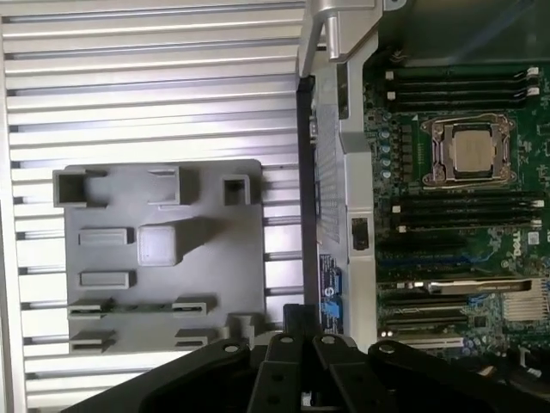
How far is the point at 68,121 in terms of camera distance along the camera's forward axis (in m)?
0.38

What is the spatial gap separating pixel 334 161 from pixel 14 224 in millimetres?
367

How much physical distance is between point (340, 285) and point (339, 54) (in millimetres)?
150

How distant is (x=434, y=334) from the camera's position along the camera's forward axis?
0.35m

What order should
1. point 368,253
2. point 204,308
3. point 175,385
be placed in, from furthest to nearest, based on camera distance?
1. point 204,308
2. point 368,253
3. point 175,385

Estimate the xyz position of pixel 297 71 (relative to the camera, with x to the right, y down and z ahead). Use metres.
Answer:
(0.024, -0.141, 0.343)

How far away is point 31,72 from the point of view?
1.241 feet

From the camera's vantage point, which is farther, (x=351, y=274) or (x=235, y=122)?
(x=235, y=122)

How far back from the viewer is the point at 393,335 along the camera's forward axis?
1.164 ft

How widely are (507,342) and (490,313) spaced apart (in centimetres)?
3.6

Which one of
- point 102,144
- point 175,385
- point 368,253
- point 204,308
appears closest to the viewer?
point 175,385

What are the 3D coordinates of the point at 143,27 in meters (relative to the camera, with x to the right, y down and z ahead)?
(-0.147, -0.206, 0.378)

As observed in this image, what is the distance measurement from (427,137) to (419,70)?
71 millimetres

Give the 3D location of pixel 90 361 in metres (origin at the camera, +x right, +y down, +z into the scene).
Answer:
(-0.208, 0.171, 0.379)

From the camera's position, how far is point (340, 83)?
222 millimetres

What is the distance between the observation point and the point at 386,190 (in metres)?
0.36

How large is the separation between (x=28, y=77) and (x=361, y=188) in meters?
0.40

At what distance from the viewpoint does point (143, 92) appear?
37.8 cm

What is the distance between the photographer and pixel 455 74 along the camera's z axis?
1.164 ft

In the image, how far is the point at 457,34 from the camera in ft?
0.95

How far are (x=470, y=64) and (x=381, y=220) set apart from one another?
18.9 cm

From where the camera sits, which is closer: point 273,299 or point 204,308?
point 204,308

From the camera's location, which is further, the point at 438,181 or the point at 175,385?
the point at 438,181
